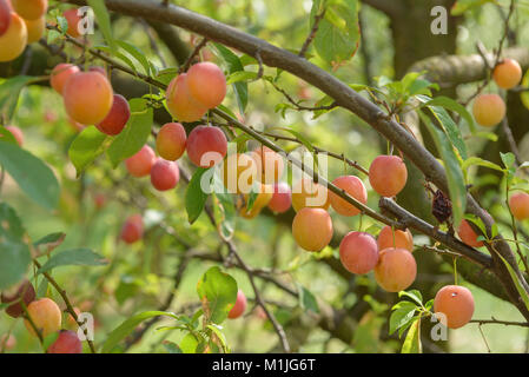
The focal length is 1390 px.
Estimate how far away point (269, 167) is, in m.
1.065
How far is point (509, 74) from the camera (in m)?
1.369
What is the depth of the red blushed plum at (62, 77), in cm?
110.5
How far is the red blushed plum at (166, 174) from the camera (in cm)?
117.1
